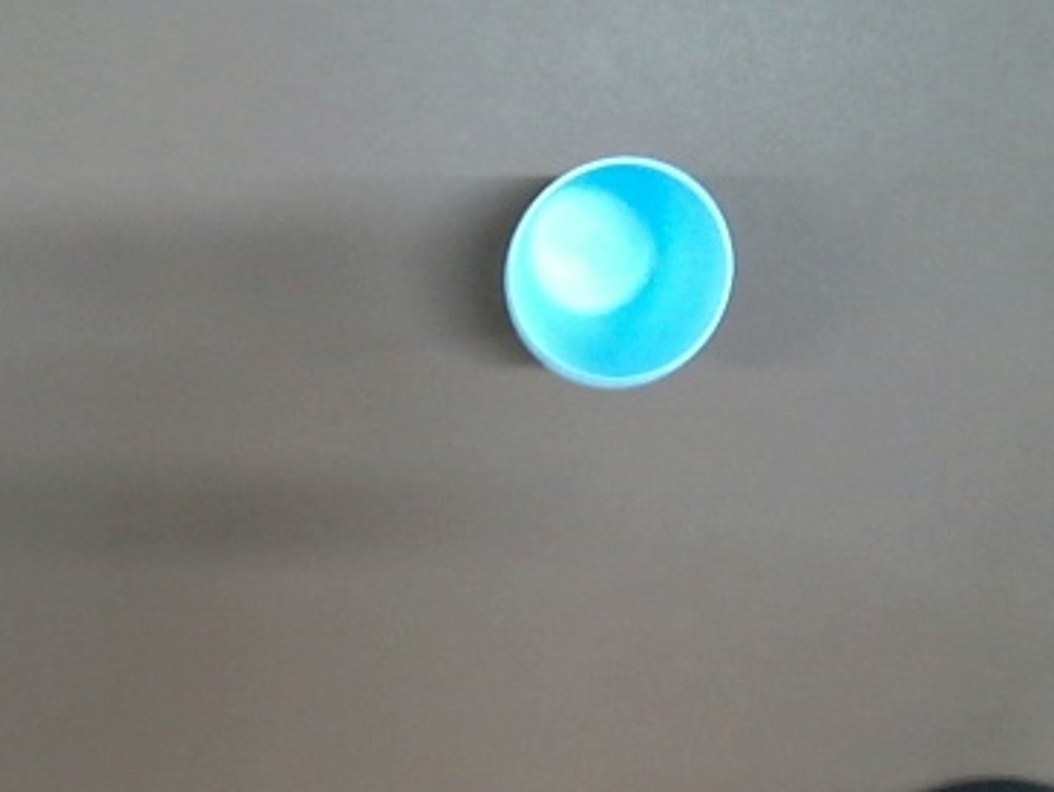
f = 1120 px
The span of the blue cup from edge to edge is 8.4 cm.
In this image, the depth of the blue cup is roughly 44.5 cm.
